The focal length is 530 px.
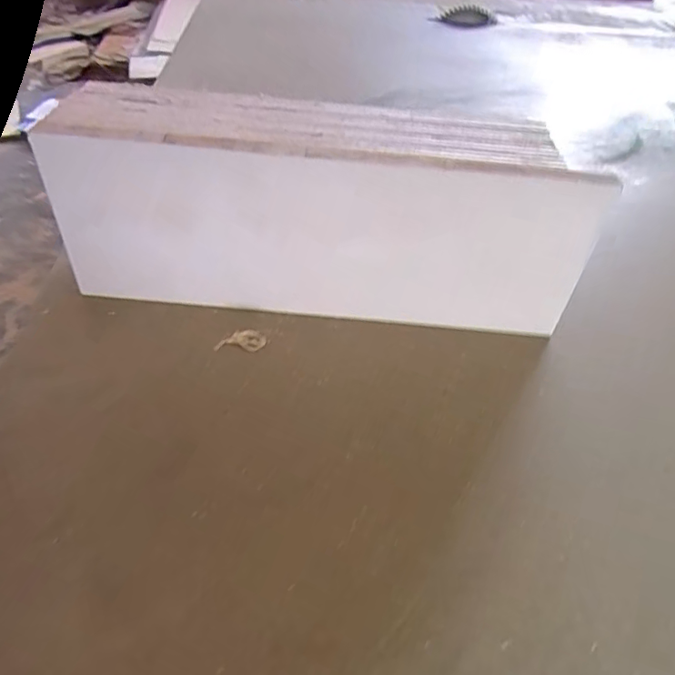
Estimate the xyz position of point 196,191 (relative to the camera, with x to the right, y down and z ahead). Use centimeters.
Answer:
(-9.0, -9.3, 33.7)

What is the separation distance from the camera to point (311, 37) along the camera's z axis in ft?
3.379

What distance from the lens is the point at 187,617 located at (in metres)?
0.244

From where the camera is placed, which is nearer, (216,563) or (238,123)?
(216,563)

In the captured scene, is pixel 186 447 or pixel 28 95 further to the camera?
pixel 28 95

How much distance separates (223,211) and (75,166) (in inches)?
3.64

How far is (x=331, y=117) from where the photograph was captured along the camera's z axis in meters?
0.356

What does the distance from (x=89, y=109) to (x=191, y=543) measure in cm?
27.9

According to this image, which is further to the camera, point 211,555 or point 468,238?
point 468,238

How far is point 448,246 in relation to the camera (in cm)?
35.8

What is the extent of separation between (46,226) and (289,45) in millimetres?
1168

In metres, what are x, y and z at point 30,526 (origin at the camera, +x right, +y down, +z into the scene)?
(-0.156, 0.096, 0.267)

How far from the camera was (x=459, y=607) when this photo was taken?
0.255 metres

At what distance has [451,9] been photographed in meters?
1.031

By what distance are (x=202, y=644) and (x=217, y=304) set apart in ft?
0.753

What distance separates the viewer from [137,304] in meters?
0.400

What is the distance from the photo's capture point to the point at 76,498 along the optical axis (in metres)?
0.279

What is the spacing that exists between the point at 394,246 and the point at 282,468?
0.163 metres

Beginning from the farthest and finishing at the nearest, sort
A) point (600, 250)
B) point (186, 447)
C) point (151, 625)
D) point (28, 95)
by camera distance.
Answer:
point (28, 95), point (600, 250), point (186, 447), point (151, 625)

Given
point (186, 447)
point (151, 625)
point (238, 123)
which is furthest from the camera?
point (238, 123)

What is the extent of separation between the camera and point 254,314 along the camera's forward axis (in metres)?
0.400

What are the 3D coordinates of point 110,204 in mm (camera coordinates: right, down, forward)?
(-148, -87, 344)

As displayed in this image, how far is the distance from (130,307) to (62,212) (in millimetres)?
82
